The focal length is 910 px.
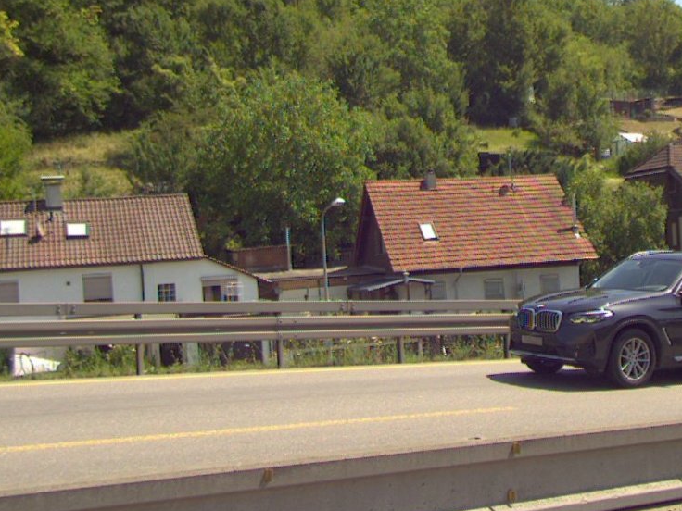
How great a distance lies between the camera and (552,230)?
45645mm

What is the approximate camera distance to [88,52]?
2906 inches

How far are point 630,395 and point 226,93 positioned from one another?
5755 centimetres

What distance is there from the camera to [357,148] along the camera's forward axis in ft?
173

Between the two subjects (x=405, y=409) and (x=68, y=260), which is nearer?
(x=405, y=409)

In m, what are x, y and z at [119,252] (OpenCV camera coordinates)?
(-9.52, -0.11, 40.06)

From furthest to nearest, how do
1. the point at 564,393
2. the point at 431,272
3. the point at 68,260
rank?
the point at 431,272
the point at 68,260
the point at 564,393

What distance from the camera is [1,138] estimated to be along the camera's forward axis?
48.0m

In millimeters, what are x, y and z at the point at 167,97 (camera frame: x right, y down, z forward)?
(-12387, -10935, 66678)

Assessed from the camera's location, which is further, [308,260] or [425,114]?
[425,114]

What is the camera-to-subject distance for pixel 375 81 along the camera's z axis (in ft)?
238

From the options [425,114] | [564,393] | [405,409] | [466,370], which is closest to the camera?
[405,409]

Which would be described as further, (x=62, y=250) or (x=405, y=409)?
(x=62, y=250)

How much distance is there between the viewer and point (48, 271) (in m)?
39.5

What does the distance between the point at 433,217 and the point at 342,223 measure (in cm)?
798

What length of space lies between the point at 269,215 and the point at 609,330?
40.9m

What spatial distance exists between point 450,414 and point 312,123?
45063 mm

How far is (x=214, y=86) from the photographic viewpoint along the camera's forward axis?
216 ft

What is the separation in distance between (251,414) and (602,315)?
5.11m

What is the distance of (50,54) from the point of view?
79.6m

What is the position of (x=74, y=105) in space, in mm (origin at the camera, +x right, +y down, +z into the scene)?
(-21080, -11463, 74403)

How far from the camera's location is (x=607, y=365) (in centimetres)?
1236

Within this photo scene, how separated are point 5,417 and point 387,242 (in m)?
35.8
